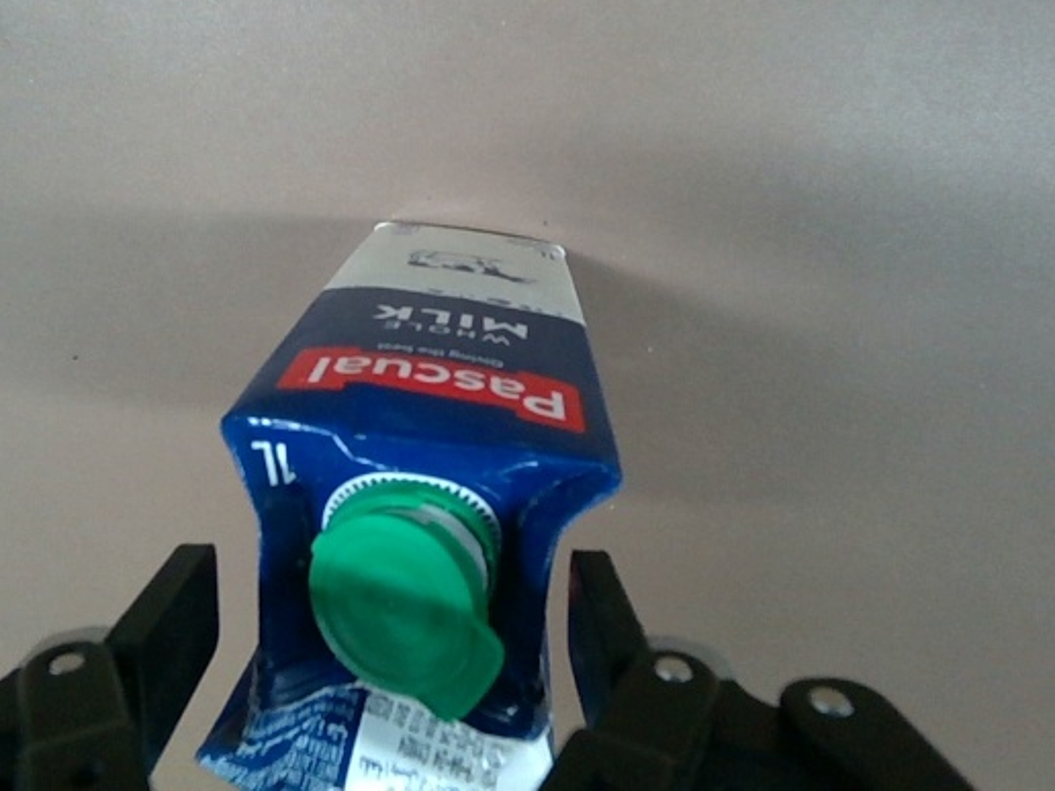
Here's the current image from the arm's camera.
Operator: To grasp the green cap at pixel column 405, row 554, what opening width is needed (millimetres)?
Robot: Looks like 28 mm.
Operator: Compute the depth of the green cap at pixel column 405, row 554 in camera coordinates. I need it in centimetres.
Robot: About 12.3 cm.
